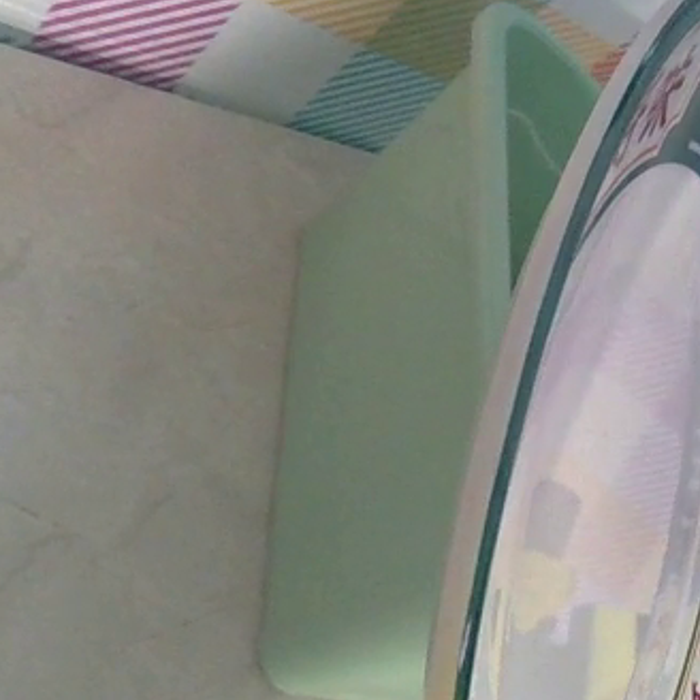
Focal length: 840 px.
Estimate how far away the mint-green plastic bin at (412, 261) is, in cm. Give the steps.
Physical size ≈ 36.0 cm
Edge pixels: (298, 692), (497, 5)
Size in pixels = sqrt((497 - 298)^2 + (692 - 5)^2) = 715 px
Distance = focal length * physical size / size in pixels = 840 * 36.0 / 715 = 42.3 cm
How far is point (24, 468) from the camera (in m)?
0.374
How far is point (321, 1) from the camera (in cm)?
48.8
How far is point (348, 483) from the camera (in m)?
0.402
